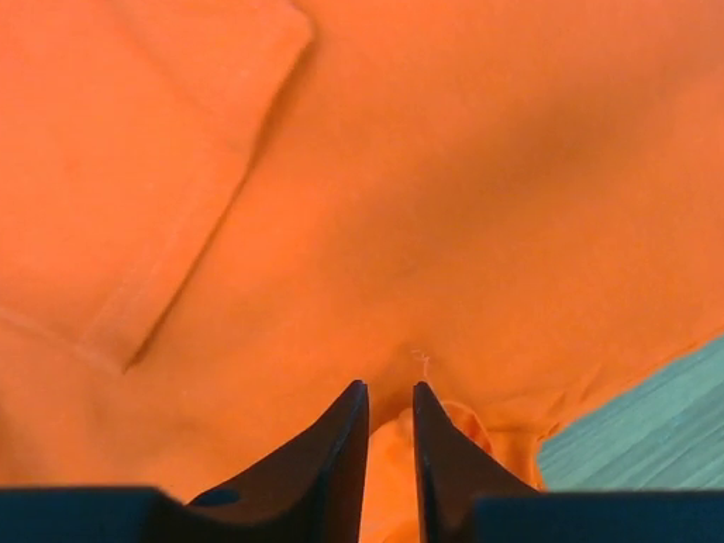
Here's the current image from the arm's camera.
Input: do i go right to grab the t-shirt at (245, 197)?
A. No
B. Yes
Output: A. No
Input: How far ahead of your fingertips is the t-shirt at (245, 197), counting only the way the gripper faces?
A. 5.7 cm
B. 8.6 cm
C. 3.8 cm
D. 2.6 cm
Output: B. 8.6 cm
